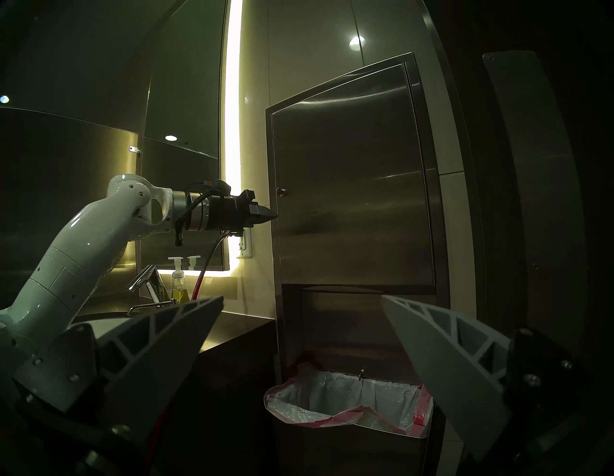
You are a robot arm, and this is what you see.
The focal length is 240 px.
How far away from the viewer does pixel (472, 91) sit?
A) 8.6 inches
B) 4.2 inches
A
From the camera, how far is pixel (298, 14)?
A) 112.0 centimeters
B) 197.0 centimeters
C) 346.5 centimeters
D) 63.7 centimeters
D
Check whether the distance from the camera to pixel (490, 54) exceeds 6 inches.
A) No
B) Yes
B
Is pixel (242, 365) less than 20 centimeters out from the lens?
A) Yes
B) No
B
